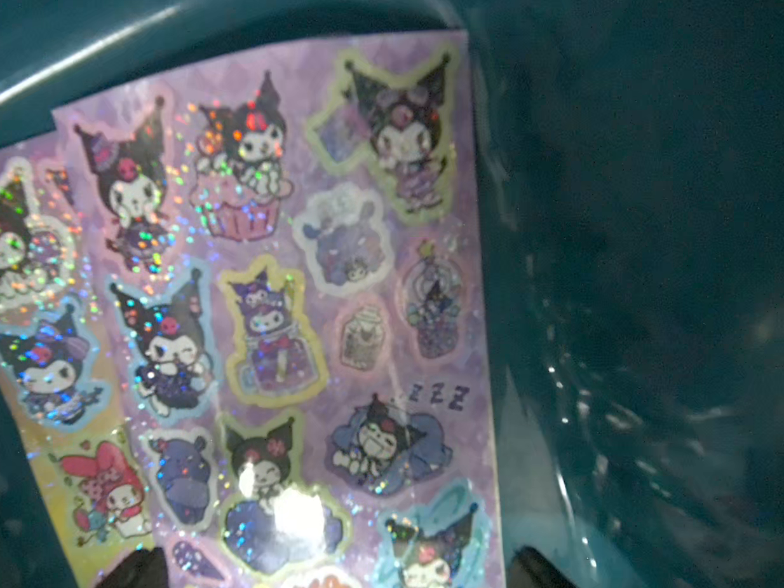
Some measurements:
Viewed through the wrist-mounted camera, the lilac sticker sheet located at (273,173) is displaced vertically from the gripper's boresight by 7.6 cm up.
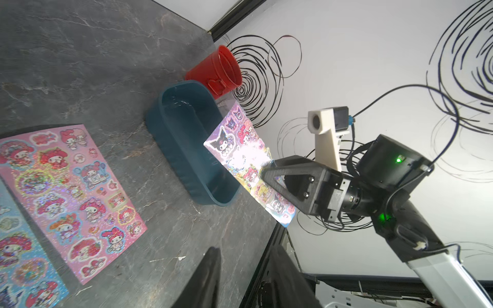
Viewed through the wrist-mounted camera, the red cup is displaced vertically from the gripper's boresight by 6.8 cm up.
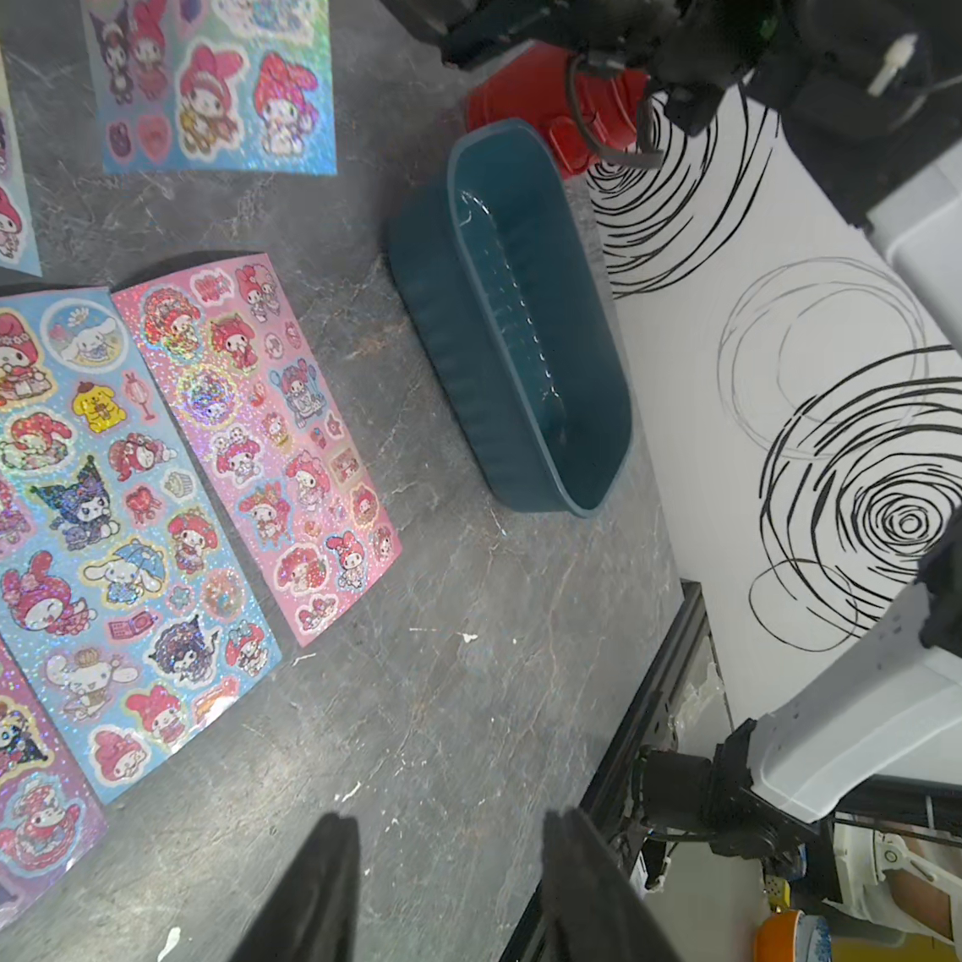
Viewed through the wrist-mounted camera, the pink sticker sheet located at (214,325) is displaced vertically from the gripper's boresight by 4.3 cm up.
